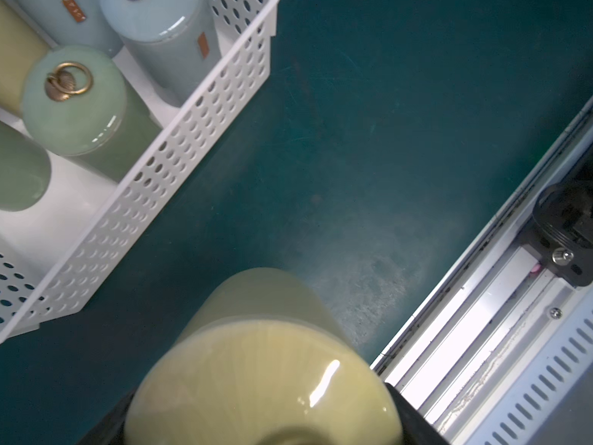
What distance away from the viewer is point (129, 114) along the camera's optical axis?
0.596 ft

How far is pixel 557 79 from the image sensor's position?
299 millimetres

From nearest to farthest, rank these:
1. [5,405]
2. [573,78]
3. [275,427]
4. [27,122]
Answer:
[275,427], [27,122], [5,405], [573,78]

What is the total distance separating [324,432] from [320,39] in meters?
0.322

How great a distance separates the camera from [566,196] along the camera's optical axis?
25.4 centimetres

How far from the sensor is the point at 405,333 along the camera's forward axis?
256mm

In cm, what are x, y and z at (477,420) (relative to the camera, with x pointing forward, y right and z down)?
(24.8, 16.8, 17.4)

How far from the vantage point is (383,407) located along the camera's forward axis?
67 mm

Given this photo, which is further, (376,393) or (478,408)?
(478,408)

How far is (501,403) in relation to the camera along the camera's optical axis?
0.825ft

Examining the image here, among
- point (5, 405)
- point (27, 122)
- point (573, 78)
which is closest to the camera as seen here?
point (27, 122)

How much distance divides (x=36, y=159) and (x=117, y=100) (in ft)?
0.440

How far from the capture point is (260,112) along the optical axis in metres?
0.273

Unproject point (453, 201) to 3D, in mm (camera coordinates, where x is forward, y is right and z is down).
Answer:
(276, 154, -18)

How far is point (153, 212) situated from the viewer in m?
0.227

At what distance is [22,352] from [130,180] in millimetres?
229

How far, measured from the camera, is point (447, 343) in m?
0.257

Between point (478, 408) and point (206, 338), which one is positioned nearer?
point (206, 338)

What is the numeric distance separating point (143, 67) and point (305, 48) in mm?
163

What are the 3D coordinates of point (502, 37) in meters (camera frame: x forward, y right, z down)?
(0.301, 0.208, -0.175)

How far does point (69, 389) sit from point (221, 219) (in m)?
0.222

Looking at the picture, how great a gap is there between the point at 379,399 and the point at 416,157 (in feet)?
0.838

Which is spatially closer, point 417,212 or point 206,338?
point 206,338
